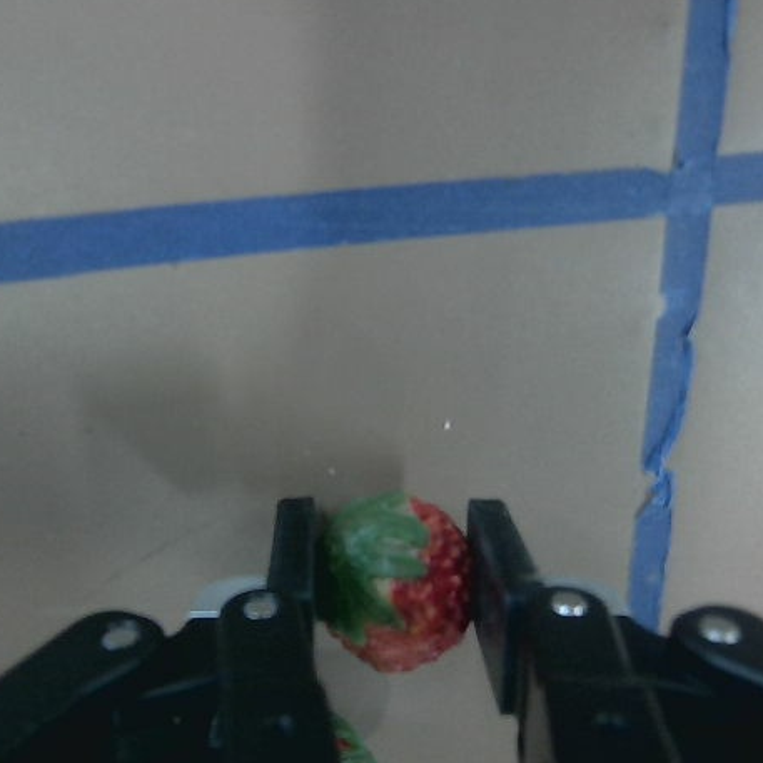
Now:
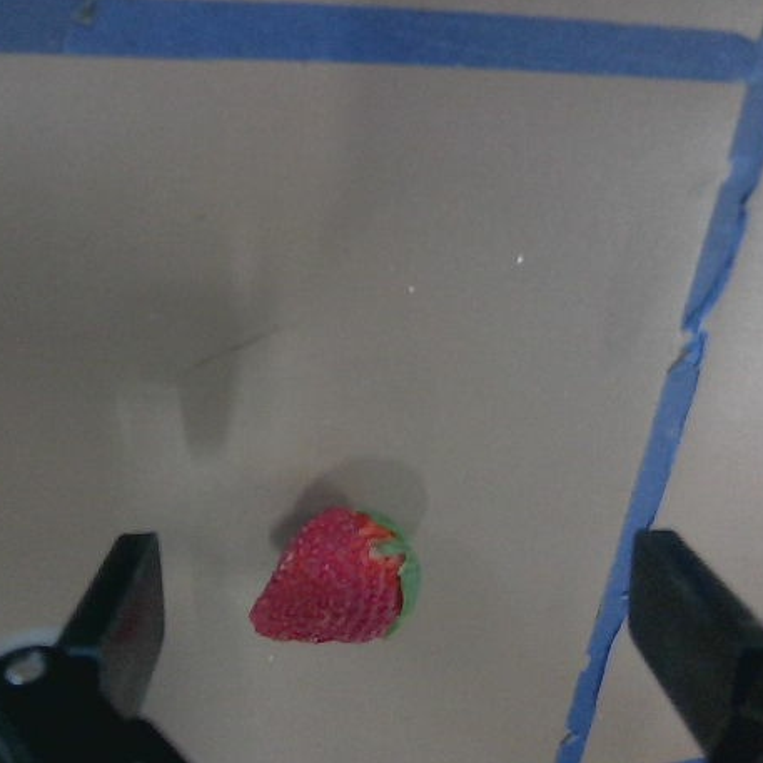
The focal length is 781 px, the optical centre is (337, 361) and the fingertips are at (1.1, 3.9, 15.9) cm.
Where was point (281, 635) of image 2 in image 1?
out of view
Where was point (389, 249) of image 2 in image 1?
[300, 435]
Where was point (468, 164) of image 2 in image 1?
[371, 339]
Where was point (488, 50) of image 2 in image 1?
[372, 224]
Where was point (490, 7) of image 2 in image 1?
[365, 181]
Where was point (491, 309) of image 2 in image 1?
[425, 480]
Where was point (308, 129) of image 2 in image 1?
[187, 330]
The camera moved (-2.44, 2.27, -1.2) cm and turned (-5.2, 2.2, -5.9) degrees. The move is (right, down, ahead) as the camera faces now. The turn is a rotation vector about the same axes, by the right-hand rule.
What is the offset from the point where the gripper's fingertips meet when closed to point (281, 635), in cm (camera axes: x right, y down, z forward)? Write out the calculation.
Same point in image 1: out of view, so can't triangulate
Depth ≈ 17.1 cm
Right of the camera = (x − centre x) × depth ÷ focal length = (281 − 337) × 17.1 ÷ 781 = -1.2 cm
Down from the camera = (y − centre y) × depth ÷ focal length = (635 − 361) × 17.1 ÷ 781 = 6.0 cm
From the fingertips = (right, down, depth) − fingertips = (-1.2, 6.0, 17.1) − (1.1, 3.9, 15.9) = (-2.3, 2.1, 1.2) cm
Between the fingers? no
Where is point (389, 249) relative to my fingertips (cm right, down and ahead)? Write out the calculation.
Same point in image 1: (300, 435)
Lens distortion: small
With the camera's turn undone = (300, 435) rotated by (5.2, -2.2, 5.9) degrees = (266, 358)
Disparity in x = 266 − 389 = -123 px
Pixels from centre = 266 − 337 = -71 px
Depth = (focal length × move right − pixels from centre × move ahead) ÷ disparity = (781 × (-2.44) − (-71) × (-1.2)) ÷ (-123) = (-1905.64 − 85.2) ÷ (-123) = -1990.84 ÷ (-123) = 16.2 cm
Right of the camera = (x − centre x) × depth ÷ focal length = (389 − 337) × 16.2 ÷ 781 = 1.1 cm
Down from the camera = (y − centre y) × depth ÷ focal length = (249 − 361) × 16.2 ÷ 781 = -2.3 cm
From the fingertips = (right, down, depth) − fingertips = (1.1, -2.3, 16.2) − (1.1, 3.9, 15.9) = (0.0, -6.2, 0.3) cm
Between the fingers? no
